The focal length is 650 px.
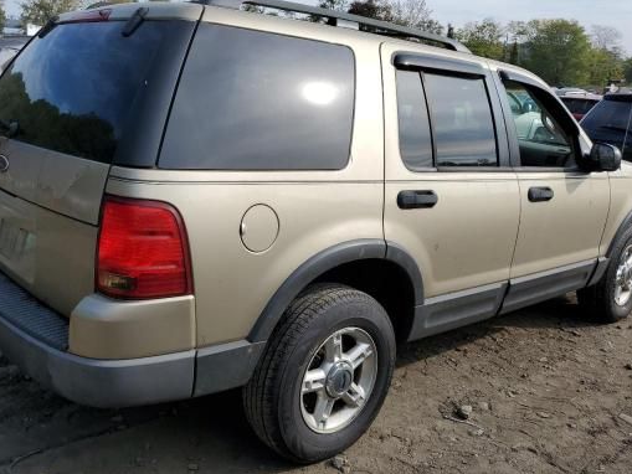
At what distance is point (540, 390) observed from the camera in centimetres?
391

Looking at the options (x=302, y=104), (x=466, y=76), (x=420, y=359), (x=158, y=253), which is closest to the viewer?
(x=158, y=253)

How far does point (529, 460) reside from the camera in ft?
10.3

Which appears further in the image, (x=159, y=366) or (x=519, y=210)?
(x=519, y=210)

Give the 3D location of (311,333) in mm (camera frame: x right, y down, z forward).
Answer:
(-21, 391, 2667)

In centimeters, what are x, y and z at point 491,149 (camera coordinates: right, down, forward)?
(96, -48, 359)

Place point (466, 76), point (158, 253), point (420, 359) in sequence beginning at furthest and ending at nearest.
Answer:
point (420, 359) → point (466, 76) → point (158, 253)

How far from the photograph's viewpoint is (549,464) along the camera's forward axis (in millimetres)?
3136

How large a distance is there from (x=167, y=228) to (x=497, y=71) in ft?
7.71

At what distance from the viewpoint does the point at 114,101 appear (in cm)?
237

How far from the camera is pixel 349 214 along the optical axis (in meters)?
2.76

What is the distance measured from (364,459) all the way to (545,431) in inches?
40.9

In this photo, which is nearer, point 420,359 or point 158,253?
point 158,253

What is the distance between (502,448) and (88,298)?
212 cm

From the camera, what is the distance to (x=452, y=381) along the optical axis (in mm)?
3894

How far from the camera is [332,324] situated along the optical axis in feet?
8.98

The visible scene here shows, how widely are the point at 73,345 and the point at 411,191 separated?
1.61m

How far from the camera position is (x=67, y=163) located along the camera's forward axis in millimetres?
2417

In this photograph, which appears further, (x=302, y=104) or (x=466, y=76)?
(x=466, y=76)

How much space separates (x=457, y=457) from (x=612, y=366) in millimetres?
1762

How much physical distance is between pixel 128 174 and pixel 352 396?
4.84 feet

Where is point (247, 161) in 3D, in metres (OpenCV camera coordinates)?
(-0.26, -0.28, 2.43)

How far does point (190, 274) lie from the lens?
2296 millimetres
